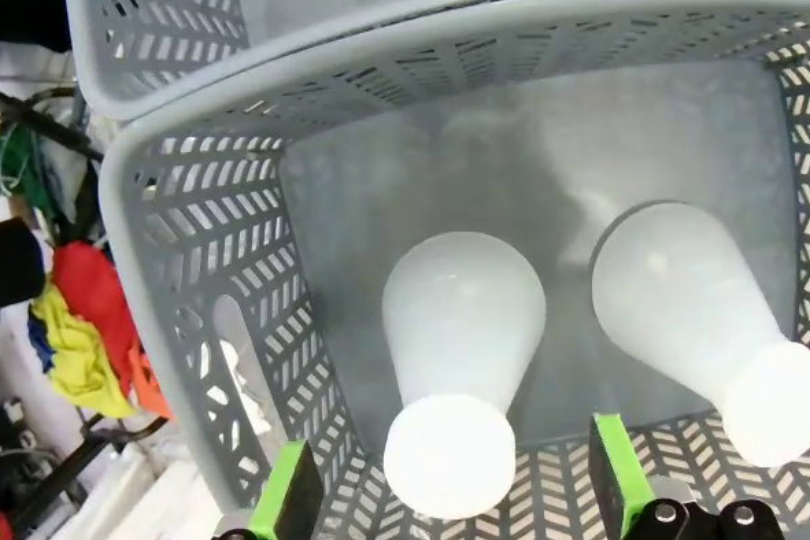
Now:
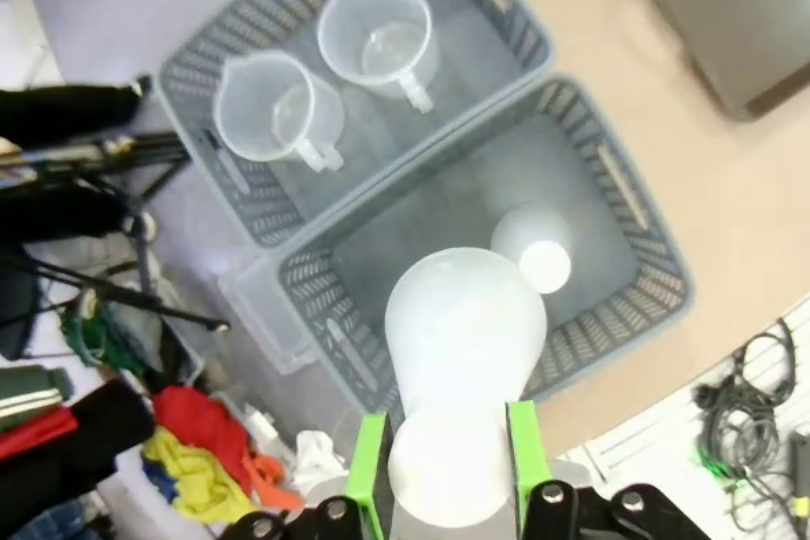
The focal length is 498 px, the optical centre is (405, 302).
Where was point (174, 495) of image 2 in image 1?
[50, 365]
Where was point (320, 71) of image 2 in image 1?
out of view
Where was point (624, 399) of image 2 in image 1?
hidden
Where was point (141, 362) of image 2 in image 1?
[55, 205]
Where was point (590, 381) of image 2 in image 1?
hidden
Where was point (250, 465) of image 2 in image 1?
[136, 359]
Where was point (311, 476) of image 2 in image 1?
hidden
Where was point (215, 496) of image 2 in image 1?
[91, 382]
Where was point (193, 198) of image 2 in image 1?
hidden
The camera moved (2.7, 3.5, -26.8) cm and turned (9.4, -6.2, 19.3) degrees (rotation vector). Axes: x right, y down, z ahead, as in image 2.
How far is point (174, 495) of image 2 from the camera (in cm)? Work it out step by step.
In image 1: (50, 365)
Lens distortion: too large to triangulate
Depth by eye ≈ 147.5 cm
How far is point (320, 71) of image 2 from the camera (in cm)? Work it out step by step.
In image 1: out of view, so can't triangulate
Depth by eye ≈ 48.9 cm
